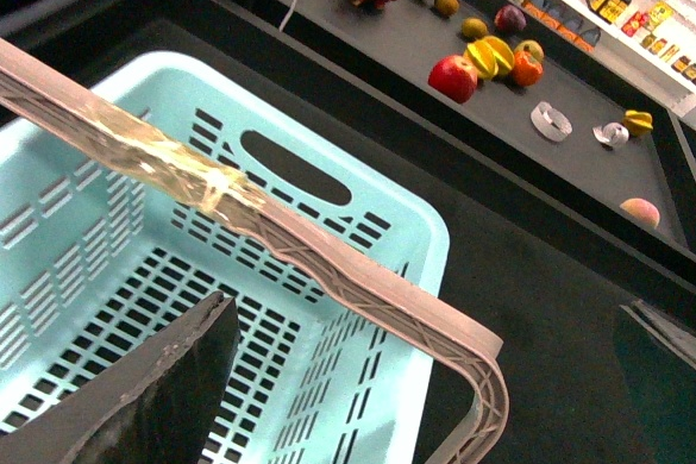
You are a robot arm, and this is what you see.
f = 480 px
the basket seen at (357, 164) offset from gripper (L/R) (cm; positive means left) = 3
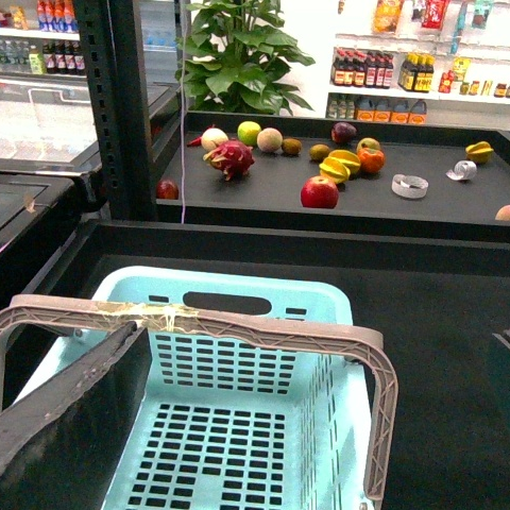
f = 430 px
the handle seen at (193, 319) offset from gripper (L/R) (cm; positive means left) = 6
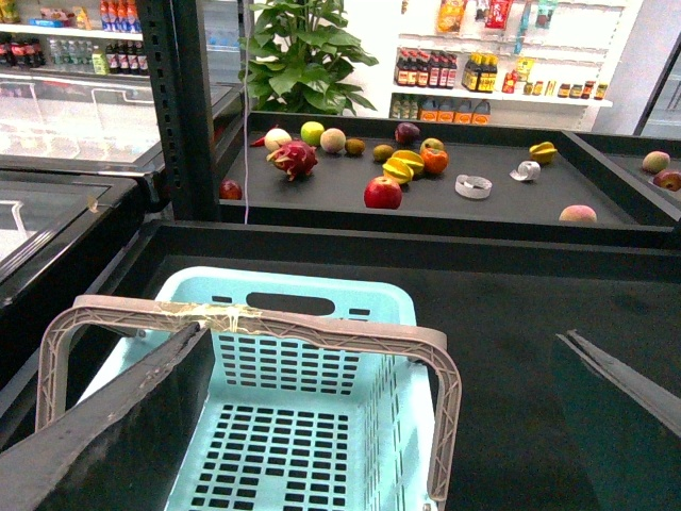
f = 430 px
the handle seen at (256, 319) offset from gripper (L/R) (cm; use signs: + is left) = 6
